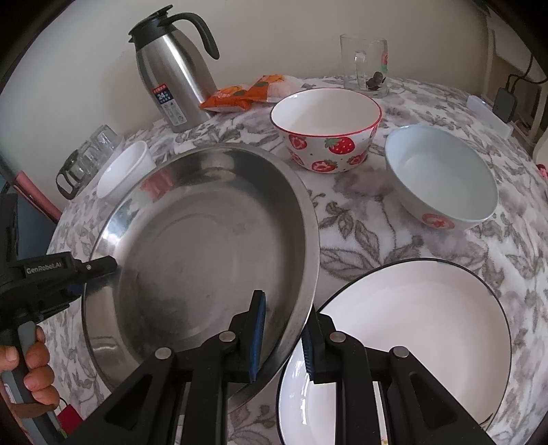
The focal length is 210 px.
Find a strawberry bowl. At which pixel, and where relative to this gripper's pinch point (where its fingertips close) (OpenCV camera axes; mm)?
(325, 126), offset (61, -186, 111)

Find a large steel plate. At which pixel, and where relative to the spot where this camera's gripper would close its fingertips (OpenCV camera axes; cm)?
[205,239], offset (-6.3, -3.8, 4.3)

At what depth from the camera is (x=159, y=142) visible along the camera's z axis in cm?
36.6

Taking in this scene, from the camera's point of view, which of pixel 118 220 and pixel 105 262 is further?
pixel 118 220

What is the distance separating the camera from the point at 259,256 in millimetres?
152

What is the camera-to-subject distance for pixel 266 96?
29.1cm

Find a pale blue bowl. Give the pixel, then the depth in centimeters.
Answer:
[441,178], 15.3 centimeters

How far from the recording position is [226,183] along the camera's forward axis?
186 millimetres

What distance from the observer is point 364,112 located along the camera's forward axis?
183 millimetres

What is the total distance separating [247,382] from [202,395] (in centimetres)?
2.1

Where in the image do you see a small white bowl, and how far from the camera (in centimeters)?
[126,168], 28.3 centimeters

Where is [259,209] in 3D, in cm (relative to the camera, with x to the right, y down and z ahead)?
(-1.5, -2.5, 16.5)

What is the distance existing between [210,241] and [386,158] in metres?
0.157

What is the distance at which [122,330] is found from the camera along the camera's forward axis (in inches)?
5.98

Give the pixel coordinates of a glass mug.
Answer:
[364, 65]

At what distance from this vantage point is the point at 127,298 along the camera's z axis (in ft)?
0.543

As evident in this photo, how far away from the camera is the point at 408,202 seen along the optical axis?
0.132 metres

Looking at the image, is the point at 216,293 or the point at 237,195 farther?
the point at 237,195

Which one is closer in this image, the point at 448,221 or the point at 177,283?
the point at 448,221

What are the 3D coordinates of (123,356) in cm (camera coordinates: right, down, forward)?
(-14.6, 10.8, 13.7)

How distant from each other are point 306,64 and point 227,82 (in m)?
0.193

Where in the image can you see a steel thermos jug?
(174,71)

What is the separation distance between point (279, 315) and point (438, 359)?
0.418 ft
